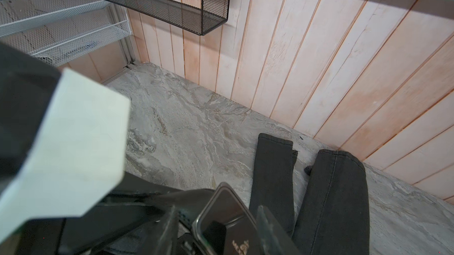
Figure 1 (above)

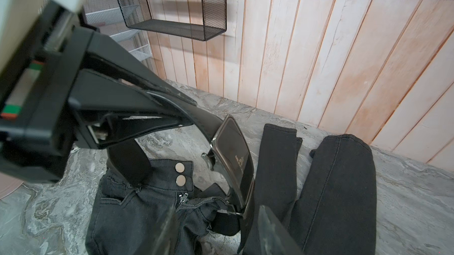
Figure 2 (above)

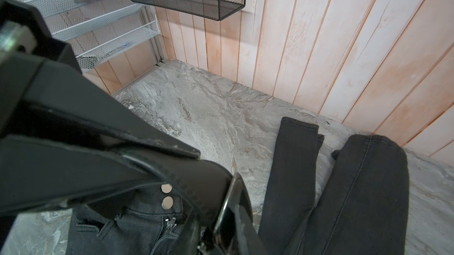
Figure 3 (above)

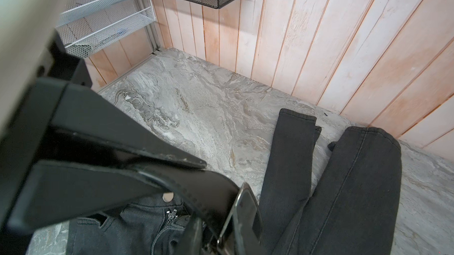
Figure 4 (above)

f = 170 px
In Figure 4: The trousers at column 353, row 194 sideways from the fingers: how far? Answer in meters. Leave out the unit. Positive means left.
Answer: -0.269
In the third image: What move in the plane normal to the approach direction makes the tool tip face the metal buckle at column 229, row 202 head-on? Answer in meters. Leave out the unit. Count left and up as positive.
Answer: (-0.005, +0.015)
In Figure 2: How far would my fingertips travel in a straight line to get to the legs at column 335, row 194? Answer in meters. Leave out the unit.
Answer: 0.380
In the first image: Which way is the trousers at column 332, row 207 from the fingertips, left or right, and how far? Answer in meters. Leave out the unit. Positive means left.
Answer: -0.245
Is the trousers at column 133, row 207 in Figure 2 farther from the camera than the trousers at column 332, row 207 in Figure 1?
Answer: no
